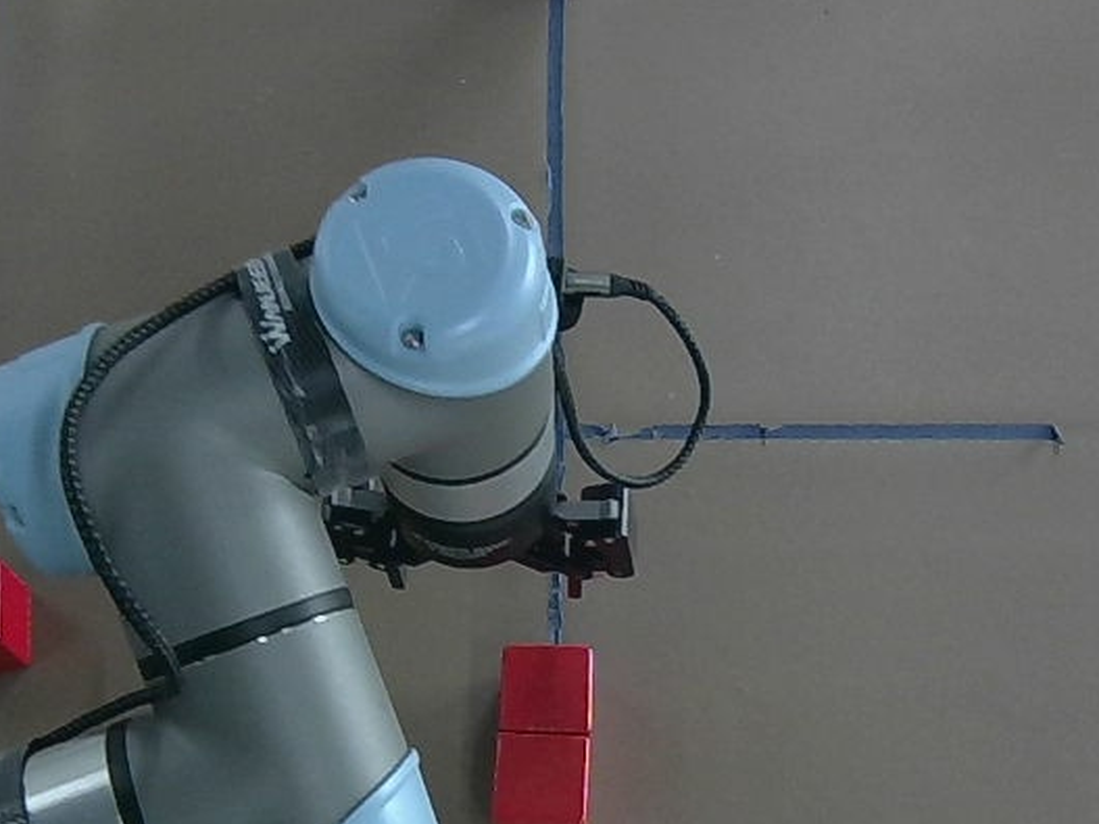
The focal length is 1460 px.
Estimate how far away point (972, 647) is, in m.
0.85
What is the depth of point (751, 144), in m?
0.97
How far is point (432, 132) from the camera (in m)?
0.98
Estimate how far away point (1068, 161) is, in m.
0.97
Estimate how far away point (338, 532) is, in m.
0.69
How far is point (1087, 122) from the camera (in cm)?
98.3
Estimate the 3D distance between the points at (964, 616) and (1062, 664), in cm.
6.3
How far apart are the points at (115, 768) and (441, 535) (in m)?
0.19
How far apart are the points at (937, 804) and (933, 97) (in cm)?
48.6
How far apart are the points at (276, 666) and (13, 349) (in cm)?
54.3
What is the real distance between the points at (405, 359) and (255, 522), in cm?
7.2
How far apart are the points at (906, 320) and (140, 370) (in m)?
0.59
